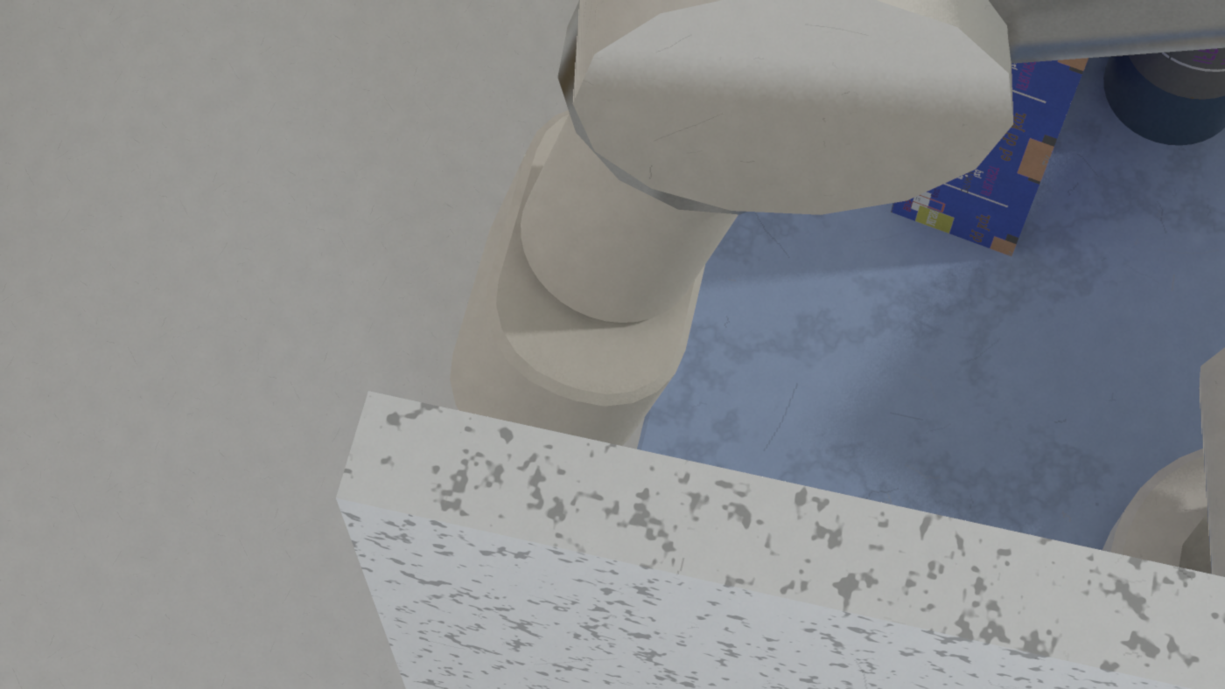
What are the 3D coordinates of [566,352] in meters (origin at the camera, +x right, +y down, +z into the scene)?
(-0.012, 0.002, 0.569)

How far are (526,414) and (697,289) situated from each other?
2.38 inches

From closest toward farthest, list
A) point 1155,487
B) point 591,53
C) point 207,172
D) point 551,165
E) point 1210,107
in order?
point 591,53, point 551,165, point 1155,487, point 1210,107, point 207,172

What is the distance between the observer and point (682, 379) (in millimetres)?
876

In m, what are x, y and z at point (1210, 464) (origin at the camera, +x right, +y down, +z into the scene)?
(0.206, 0.041, 0.723)

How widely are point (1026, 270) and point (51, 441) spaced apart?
1.152 meters

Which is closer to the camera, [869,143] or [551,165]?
[869,143]

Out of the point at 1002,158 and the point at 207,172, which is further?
the point at 207,172

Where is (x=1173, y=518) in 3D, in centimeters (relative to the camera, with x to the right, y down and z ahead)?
(21.7, 6.8, 81.4)

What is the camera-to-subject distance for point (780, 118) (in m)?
0.442

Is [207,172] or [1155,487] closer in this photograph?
[1155,487]

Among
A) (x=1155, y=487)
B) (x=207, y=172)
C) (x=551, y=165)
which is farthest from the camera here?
(x=207, y=172)

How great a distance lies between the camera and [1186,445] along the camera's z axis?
2.834 feet

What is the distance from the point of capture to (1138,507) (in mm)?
816

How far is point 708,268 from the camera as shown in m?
0.897

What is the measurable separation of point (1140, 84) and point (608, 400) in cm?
41.7

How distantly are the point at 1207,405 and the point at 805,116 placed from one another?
341 mm

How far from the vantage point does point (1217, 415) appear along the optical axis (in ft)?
2.372

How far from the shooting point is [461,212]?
75.53 inches

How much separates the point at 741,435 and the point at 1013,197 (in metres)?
0.148

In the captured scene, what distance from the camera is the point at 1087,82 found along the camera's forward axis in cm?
93.3

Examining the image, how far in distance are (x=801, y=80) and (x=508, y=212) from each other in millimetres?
173

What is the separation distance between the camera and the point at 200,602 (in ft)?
5.807
